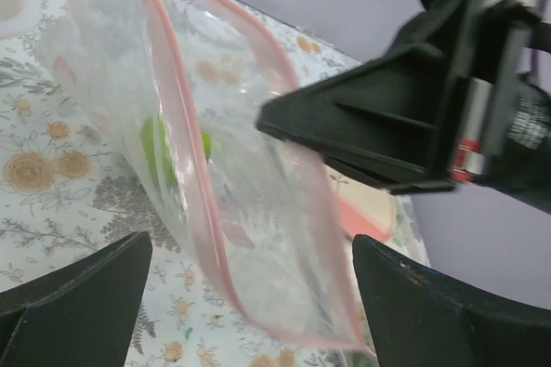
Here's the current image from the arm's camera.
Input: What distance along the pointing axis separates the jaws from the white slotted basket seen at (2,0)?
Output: about 0.219 m
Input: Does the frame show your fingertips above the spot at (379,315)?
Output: yes
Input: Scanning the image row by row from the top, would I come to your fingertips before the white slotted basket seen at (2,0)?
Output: no
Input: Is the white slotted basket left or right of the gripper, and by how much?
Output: 0.199 m left
